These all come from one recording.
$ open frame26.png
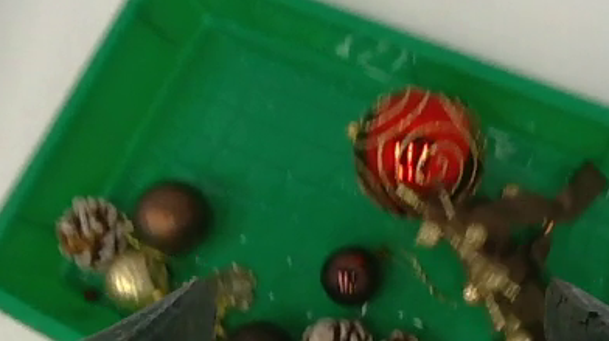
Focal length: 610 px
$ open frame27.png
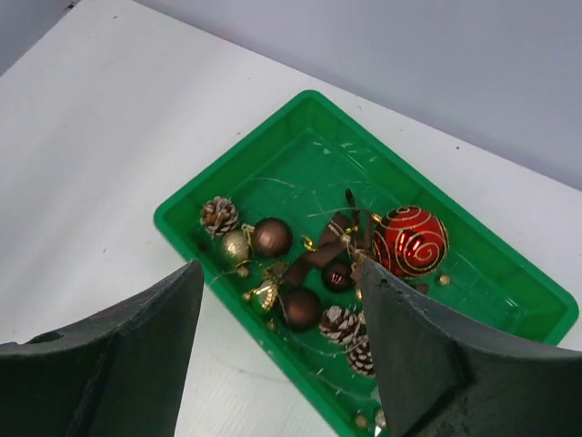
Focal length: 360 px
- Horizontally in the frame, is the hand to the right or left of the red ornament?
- left
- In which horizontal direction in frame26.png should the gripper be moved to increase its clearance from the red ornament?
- left
